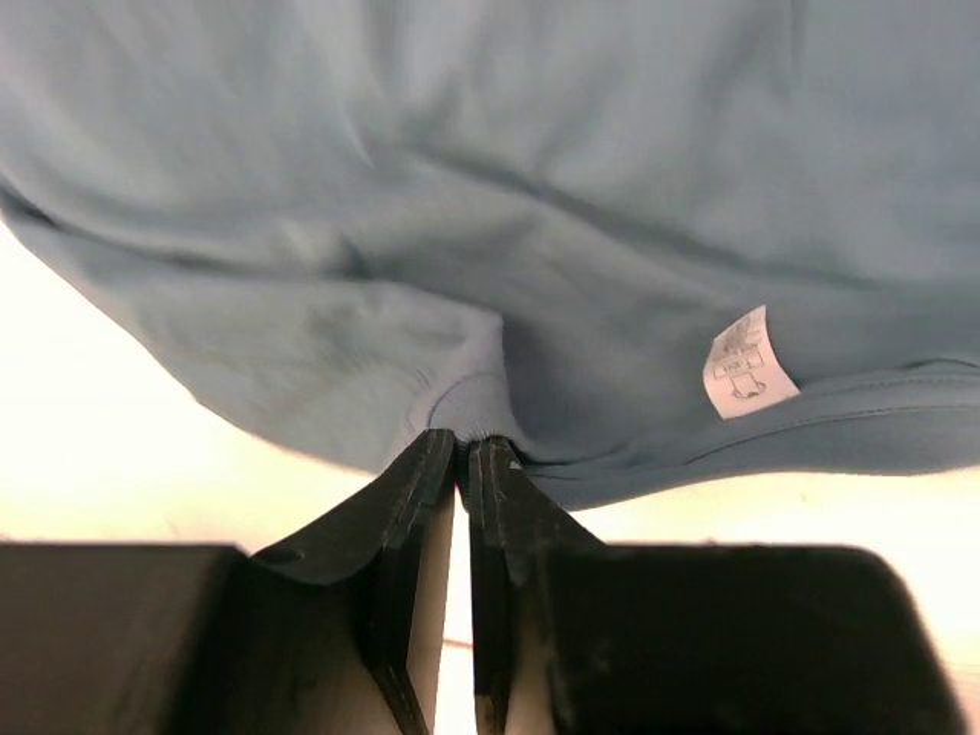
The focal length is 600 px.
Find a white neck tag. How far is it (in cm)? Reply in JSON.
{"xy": [748, 363], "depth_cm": 20.4}
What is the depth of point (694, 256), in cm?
19.9
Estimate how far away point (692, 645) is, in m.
0.03
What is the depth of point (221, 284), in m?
0.20
